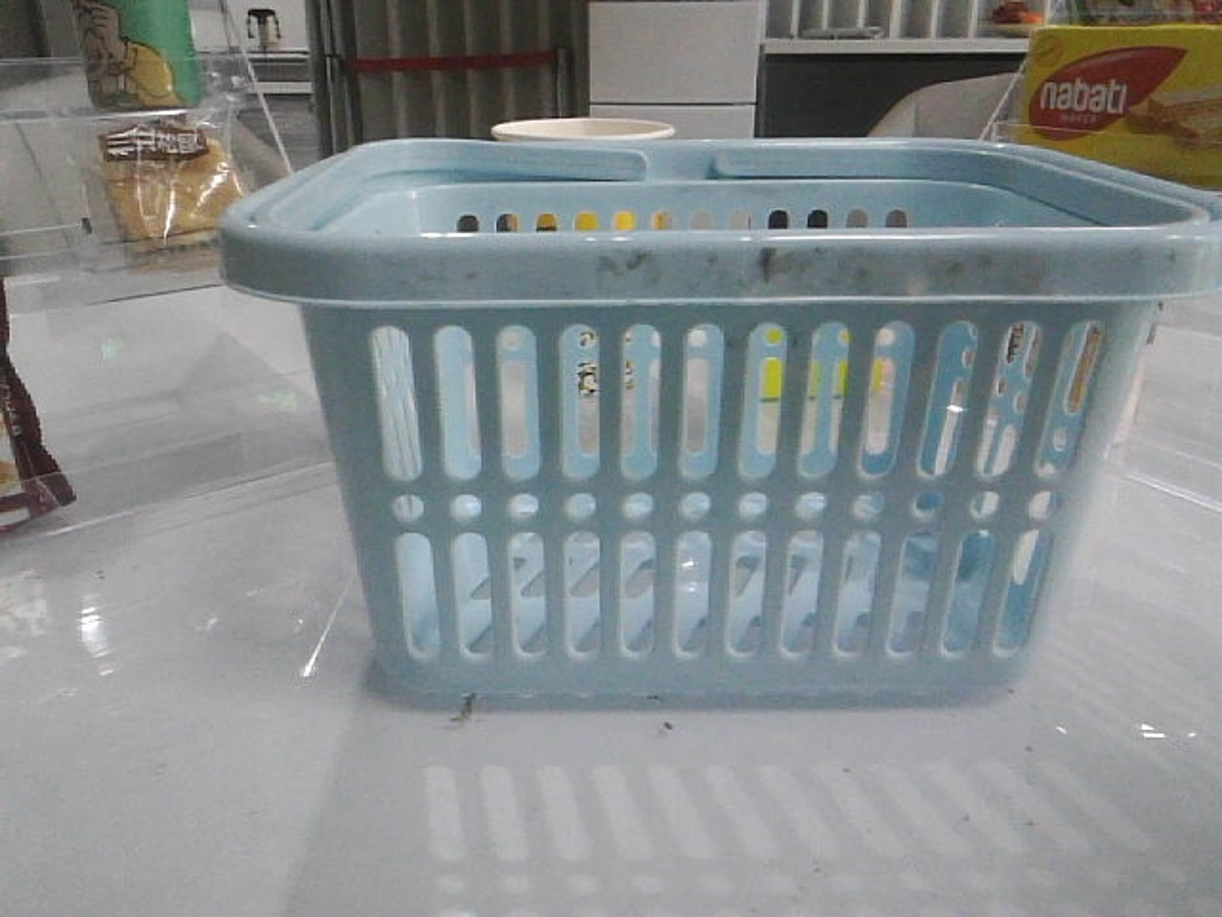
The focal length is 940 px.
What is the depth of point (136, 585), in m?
0.43
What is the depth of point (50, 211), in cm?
149.1
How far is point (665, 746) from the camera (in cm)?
33.9
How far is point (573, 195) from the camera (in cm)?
45.8
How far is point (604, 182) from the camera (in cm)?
45.8
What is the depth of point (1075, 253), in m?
0.25
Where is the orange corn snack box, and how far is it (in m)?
(1081, 379), 0.294 m
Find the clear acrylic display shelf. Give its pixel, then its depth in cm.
(1154, 121), 58.3 cm
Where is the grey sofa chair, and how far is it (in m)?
(967, 106), 1.626 m
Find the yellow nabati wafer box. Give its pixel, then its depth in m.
(1142, 92), 0.586 m
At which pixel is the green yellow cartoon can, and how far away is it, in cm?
(132, 54), 57.1 cm
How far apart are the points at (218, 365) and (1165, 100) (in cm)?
67.1
